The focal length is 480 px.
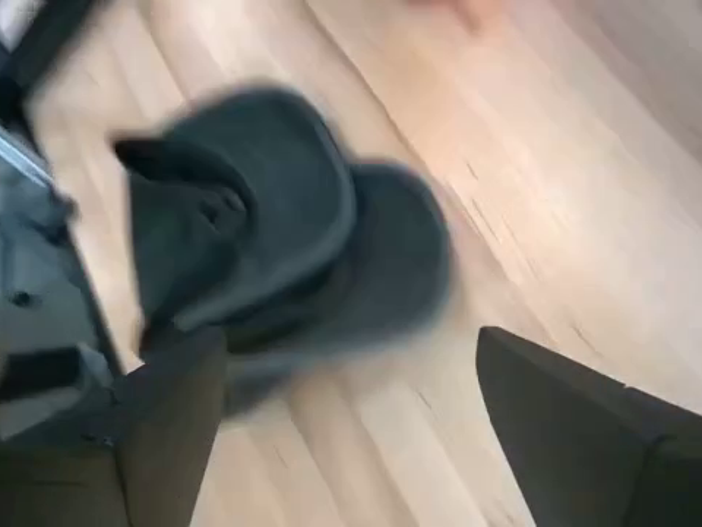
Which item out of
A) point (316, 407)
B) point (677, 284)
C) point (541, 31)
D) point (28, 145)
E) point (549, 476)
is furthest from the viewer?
point (28, 145)

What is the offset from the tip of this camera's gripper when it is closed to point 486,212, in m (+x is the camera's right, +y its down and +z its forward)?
(0.084, -0.051, 0.198)

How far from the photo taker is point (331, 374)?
0.346 meters

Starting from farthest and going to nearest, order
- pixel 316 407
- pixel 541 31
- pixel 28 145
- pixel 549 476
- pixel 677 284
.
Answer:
pixel 28 145
pixel 316 407
pixel 541 31
pixel 677 284
pixel 549 476

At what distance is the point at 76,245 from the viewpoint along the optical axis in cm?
48.5

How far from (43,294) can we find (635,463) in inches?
87.08

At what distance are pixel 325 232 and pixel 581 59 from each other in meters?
0.184

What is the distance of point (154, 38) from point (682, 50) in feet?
1.413

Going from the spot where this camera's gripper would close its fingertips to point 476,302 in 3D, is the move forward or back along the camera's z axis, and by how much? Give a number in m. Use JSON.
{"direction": "forward", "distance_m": 0.197}

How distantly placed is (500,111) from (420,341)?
0.513ft

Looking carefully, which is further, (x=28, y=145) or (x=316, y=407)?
(x=28, y=145)

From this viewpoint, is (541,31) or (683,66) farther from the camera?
(541,31)

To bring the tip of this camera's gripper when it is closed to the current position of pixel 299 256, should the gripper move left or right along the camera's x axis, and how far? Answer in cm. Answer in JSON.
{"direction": "left", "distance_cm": 3.6}

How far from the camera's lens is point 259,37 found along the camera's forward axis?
1.302ft

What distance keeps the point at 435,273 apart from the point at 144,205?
249mm

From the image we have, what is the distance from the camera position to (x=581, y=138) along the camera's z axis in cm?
28.9

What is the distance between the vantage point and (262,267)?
12.72 inches

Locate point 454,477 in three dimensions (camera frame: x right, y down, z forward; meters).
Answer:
(0.065, 0.136, 0.305)

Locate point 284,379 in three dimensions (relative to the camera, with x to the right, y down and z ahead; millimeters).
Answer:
(-52, 90, 362)

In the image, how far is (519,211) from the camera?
0.300 meters

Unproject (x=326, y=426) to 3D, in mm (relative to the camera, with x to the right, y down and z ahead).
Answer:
(-18, 119, 344)

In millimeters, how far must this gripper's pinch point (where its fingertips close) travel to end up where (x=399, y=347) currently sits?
222

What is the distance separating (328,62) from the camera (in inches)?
14.41

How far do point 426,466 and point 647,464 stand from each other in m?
0.271

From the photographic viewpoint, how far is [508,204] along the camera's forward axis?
0.994 feet

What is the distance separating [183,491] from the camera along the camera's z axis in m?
0.077

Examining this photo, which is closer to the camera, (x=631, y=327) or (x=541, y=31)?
(x=631, y=327)
